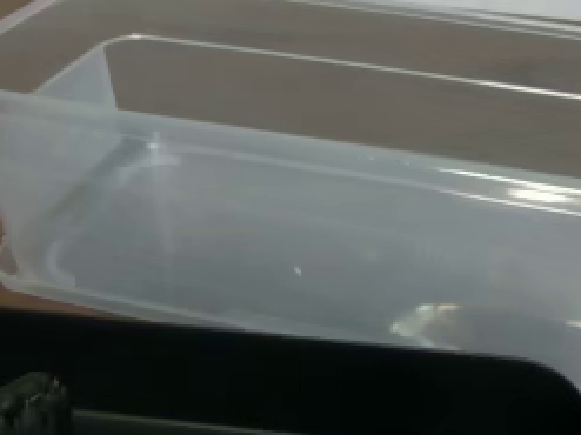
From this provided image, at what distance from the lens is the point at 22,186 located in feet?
1.040

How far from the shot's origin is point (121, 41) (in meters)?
0.397

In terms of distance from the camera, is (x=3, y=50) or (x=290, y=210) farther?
(x=3, y=50)

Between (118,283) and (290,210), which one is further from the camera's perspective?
(118,283)

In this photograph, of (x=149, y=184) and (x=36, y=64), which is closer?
(x=149, y=184)

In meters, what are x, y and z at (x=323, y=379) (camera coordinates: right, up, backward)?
(0.013, -0.055, -0.271)

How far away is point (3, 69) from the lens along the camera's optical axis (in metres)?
0.328

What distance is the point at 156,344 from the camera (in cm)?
28.0

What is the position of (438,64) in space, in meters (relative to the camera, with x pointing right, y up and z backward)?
(0.071, 0.073, -0.356)

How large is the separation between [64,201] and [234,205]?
7.2 centimetres

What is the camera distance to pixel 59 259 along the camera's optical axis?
13.47 inches

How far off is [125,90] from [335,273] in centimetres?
18.2

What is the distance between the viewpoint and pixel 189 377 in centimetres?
28.5

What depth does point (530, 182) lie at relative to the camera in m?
0.228

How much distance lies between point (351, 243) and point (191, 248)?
67 mm

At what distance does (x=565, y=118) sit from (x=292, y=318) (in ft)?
0.528

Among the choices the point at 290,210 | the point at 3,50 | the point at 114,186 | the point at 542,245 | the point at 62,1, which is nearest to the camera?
the point at 542,245

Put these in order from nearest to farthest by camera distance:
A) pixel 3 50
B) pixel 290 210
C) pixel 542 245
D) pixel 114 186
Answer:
pixel 542 245
pixel 290 210
pixel 114 186
pixel 3 50

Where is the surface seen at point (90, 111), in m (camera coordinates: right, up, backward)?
(-0.068, 0.037, -0.277)

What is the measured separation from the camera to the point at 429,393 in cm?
26.4

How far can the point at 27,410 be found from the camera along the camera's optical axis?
93 mm

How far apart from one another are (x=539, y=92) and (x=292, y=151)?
15.4cm

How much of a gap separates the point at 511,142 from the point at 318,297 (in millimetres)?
139
